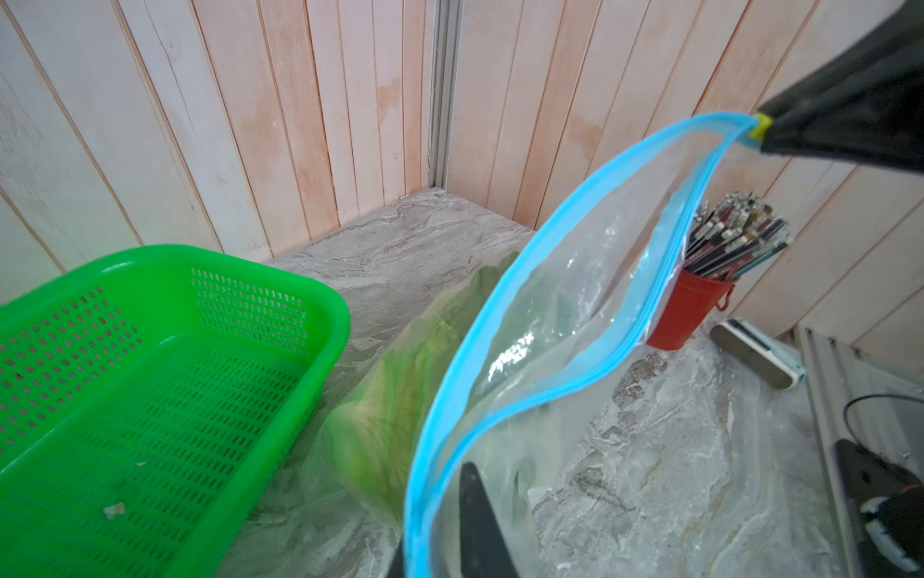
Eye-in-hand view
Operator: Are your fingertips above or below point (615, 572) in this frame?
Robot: above
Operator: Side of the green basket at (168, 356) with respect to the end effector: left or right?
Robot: left
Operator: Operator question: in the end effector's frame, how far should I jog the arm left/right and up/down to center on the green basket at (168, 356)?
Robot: left: 306 millimeters, then down: 123 millimeters
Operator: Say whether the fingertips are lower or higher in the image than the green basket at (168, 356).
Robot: lower
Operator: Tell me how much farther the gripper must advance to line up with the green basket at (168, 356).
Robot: approximately 220 millimeters
